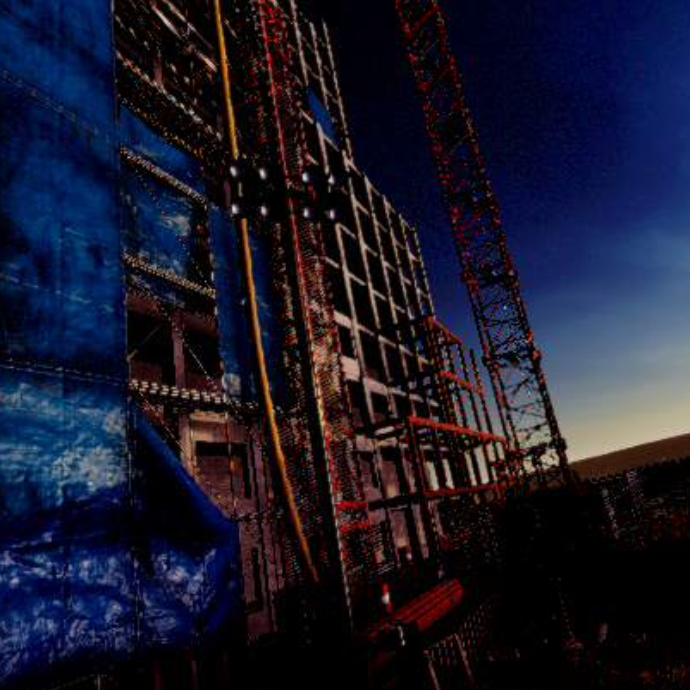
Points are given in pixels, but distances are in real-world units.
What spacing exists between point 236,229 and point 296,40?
4113 cm

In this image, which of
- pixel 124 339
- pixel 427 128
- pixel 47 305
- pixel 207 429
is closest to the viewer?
pixel 47 305

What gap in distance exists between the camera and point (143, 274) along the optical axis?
18927mm

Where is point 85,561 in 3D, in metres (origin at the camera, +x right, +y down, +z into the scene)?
(-5.84, 4.95, 13.78)

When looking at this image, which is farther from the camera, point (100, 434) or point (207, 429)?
point (207, 429)

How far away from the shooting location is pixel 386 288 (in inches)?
1765

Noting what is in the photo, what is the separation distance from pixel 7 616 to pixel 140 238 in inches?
450

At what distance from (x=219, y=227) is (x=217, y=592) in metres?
13.2

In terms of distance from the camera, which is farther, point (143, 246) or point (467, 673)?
point (143, 246)

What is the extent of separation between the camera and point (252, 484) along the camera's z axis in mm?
22869

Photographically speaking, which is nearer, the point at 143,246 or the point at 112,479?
the point at 112,479

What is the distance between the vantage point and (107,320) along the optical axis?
16.4 m

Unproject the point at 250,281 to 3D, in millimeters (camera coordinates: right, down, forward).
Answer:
(-3609, -2536, 22400)

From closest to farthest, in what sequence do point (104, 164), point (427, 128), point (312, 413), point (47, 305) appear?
point (312, 413) < point (47, 305) < point (104, 164) < point (427, 128)

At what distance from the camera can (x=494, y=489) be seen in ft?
137

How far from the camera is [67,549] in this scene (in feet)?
44.3

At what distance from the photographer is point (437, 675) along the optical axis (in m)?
10.6

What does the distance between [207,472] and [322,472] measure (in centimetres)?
1630

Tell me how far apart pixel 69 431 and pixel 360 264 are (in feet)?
97.0

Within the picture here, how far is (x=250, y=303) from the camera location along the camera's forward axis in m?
22.1

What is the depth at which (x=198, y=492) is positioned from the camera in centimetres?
1663

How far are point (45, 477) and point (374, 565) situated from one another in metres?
14.1

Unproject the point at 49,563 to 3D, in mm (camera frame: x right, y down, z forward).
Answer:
(-6263, 4690, 13059)
